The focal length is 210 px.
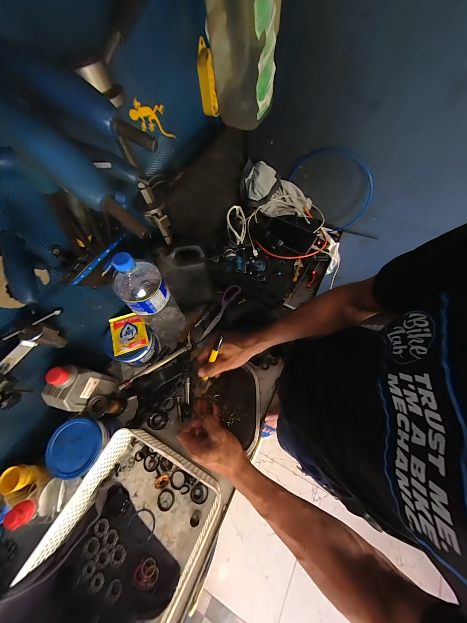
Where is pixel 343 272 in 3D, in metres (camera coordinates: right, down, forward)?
(0.416, -0.149, 0.801)

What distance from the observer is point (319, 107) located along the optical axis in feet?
1.65

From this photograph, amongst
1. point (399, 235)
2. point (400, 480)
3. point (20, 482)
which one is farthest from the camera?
point (399, 235)

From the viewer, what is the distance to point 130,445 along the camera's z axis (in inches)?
18.95

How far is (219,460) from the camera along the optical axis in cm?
35.2

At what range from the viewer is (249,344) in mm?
420

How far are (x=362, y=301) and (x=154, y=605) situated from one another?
2.092ft

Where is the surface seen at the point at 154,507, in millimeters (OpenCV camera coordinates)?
(-164, 405, 438)

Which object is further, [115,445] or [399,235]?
[399,235]

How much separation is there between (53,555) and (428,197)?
1191mm

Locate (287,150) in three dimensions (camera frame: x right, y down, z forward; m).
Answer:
(0.170, -0.508, 0.668)

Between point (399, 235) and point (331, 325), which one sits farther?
point (399, 235)

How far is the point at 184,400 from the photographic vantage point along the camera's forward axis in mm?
528

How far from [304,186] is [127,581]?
3.352 ft

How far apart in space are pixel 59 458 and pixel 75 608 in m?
0.24

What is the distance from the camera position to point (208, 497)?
439 millimetres

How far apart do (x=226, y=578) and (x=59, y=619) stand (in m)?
0.99

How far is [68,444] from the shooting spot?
0.41 metres

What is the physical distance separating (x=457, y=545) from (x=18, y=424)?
654mm

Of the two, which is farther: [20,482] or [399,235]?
[399,235]

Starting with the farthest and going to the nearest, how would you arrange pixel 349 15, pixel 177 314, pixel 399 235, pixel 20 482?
pixel 399 235 → pixel 177 314 → pixel 20 482 → pixel 349 15

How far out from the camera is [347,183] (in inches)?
23.92

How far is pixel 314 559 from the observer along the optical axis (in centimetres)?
28.5
